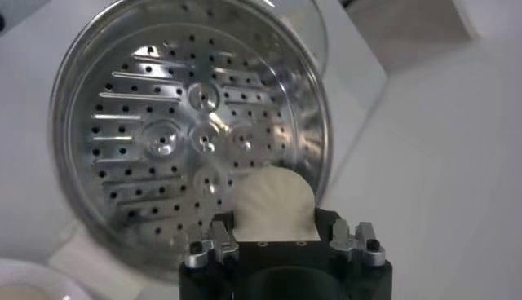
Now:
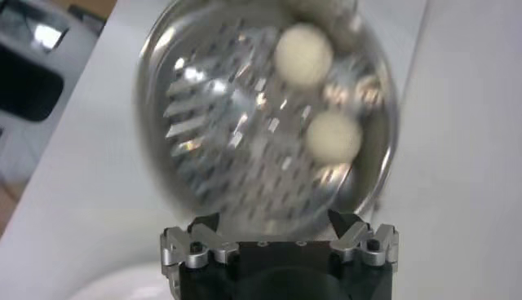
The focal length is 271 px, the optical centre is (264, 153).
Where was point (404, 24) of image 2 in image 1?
[359, 99]
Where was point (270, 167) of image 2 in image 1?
[193, 187]
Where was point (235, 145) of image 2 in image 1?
[164, 154]
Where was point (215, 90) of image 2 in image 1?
[162, 92]
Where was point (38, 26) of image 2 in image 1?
out of view
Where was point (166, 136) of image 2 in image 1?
[89, 121]
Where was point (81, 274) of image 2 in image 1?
out of view
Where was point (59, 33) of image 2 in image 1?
out of view
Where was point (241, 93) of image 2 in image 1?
[189, 105]
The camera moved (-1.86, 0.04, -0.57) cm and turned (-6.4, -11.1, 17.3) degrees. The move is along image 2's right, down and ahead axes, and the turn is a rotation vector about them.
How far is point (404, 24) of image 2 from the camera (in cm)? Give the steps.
Same point in image 1: (359, 99)
Lens distortion: small
Corrected for the turn = (359, 99) rotated by (6.4, 11.1, -17.3) degrees = (398, 23)
Parallax in x = 398 − 404 = -6 px, too small to triangulate
Depth by eye ≈ 63.3 cm
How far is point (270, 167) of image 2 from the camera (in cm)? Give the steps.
Same point in image 1: (193, 187)
Lens distortion: small
Corrected for the turn = (193, 187) rotated by (6.4, 11.1, -17.3) degrees = (255, 167)
Parallax in x = 255 − 270 = -15 px
Pixels from centre = 255 − 264 = -9 px
Depth = (focal length × move right − pixels from centre × move ahead) ÷ parallax = (271 × (-1.86) − (-9) × (-0.57)) ÷ (-15) = (-504.06 − 5.13) ÷ (-15) = -509.19 ÷ (-15) = 33.9 cm
